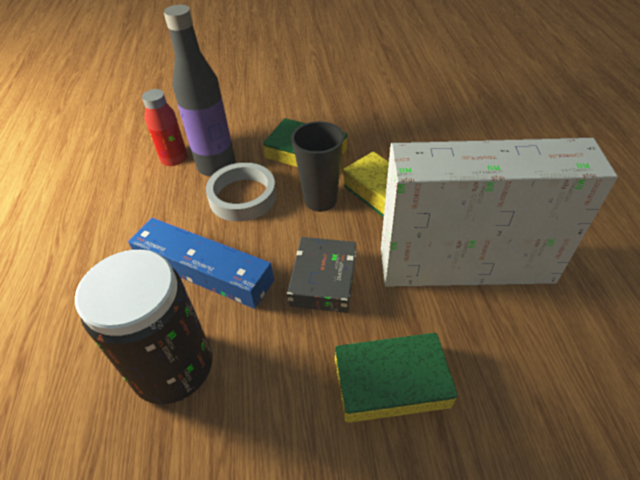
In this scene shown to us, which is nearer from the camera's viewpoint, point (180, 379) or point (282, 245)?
point (180, 379)

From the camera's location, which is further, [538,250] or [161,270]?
[538,250]

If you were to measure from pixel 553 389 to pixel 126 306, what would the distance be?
41.3cm

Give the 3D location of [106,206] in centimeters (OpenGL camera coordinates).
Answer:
(-30.4, 4.8, -67.3)

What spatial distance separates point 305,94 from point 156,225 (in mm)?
393

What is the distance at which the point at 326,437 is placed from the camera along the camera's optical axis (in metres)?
0.452

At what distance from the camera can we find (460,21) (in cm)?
101.2

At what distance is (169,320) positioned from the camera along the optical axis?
393mm

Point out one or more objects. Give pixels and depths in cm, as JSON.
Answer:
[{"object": "jar", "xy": [145, 325], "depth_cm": 37.9}, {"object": "box", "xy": [323, 275], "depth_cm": 54.4}]

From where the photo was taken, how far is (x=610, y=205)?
639mm

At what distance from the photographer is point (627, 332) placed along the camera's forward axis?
513mm

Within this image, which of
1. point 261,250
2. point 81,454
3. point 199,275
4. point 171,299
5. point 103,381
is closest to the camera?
point 171,299

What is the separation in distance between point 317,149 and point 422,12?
2.007 feet

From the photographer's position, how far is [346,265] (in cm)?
55.3

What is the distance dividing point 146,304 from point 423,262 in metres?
0.297

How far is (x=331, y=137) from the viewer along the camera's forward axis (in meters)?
0.611

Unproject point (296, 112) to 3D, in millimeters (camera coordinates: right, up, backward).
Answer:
(-40, 219, -810)

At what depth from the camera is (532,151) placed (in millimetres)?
461
